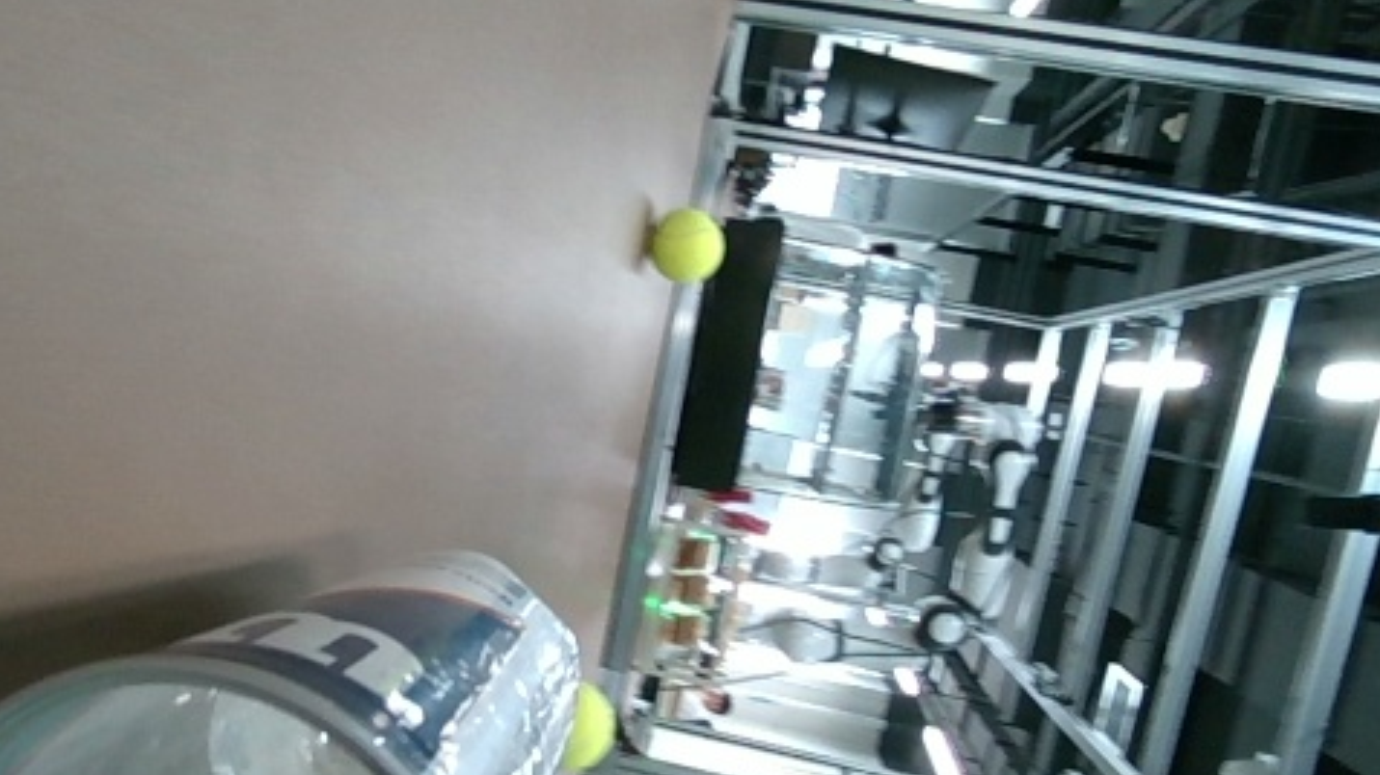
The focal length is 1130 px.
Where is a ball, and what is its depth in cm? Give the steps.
Pixel: (690, 241)
Endpoints: (688, 209), (688, 281)
Apparent span = 281 - 209 = 72 px
True span: about 6.4 cm
Depth = focal length * true span / apparent span = 1130 * 6.4 / 72 = 100.4 cm
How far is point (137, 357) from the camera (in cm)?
21.0
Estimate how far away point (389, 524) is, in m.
0.39
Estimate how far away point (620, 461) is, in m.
1.21
